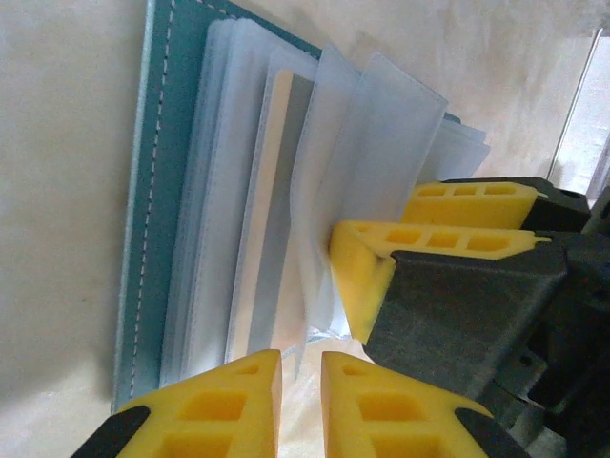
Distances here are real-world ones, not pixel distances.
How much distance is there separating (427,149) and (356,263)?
0.215 feet

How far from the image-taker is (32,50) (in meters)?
0.07

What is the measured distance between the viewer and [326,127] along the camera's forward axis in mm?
113

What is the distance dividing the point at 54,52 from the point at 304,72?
58 millimetres

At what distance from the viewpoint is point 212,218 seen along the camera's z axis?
92 mm

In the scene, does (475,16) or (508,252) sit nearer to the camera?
(508,252)

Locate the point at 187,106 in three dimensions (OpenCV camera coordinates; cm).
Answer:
(-2.5, -2.8, 8.4)

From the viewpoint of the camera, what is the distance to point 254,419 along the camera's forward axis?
6.1cm

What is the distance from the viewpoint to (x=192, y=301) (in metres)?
0.10

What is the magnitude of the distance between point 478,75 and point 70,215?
0.21 meters

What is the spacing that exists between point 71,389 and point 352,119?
10.8 centimetres

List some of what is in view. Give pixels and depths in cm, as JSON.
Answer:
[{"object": "silver card", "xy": [282, 209], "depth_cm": 11.0}, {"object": "cover", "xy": [143, 192], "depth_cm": 8.3}]

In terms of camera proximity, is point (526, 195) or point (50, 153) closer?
point (50, 153)

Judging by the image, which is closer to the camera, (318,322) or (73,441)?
(73,441)

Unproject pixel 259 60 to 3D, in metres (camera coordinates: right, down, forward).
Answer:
(-0.009, -0.041, 0.089)

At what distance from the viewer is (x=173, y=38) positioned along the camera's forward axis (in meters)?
0.08

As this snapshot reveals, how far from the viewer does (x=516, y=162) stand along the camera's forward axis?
30.6 cm

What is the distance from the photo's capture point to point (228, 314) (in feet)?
0.35
